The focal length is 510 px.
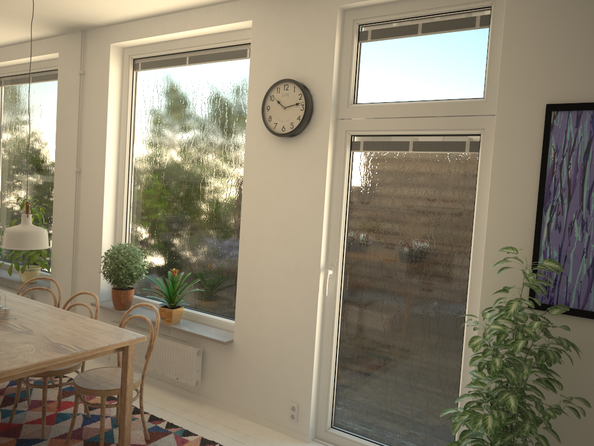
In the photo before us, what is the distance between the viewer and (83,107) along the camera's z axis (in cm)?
461

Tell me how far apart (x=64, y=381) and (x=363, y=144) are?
2925 mm

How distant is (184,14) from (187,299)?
7.25 feet

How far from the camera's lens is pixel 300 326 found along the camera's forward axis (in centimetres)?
332

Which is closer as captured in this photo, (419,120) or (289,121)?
(419,120)

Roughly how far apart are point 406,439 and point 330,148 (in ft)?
5.94

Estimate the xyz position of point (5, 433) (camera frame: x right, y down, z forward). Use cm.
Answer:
(-179, 131, 315)

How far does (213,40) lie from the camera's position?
391cm

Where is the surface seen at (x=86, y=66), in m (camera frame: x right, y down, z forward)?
(-1.87, -1.36, 4.57)

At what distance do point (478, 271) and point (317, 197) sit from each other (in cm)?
106

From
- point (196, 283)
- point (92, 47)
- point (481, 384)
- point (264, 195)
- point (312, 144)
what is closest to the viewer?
point (481, 384)

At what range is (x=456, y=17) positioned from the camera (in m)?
2.86

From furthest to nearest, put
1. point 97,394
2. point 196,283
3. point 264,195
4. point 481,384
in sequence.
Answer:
point 196,283, point 264,195, point 97,394, point 481,384

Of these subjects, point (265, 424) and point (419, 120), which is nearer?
point (419, 120)

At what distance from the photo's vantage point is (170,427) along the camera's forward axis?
3.38 meters

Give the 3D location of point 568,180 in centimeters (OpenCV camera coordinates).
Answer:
(129, -18, 244)

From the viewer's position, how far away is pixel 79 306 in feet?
15.3

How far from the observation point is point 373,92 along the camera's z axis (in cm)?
314

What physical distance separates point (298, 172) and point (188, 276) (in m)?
1.42

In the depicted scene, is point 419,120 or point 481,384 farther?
point 419,120

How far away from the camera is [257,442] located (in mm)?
3271

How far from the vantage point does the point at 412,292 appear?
9.91 feet

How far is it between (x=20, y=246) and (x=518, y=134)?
2.57m
